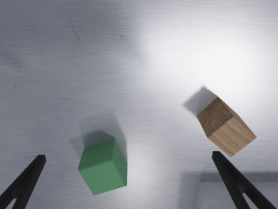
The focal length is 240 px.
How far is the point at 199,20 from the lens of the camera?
0.698ft

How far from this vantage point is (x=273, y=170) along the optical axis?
28.9 centimetres

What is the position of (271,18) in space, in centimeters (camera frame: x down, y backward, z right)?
(-7.5, -21.3, 11.5)

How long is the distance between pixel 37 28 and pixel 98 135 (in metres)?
0.122

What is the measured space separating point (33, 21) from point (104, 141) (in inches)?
5.45

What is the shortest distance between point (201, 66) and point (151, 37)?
5.5cm

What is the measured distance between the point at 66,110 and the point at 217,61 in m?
0.159

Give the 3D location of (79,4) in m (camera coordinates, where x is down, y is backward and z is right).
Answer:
(-0.085, -0.204, -0.051)

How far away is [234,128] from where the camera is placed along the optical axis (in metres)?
0.213

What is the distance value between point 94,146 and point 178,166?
0.100 m

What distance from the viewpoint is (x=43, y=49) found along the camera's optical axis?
220 mm

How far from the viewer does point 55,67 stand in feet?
0.748

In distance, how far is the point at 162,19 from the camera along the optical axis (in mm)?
211

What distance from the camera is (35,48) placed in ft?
0.720

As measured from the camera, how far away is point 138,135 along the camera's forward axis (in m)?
0.264

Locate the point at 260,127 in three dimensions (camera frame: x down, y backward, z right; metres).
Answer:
(0.025, -0.262, 0.131)

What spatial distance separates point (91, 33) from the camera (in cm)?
21.5
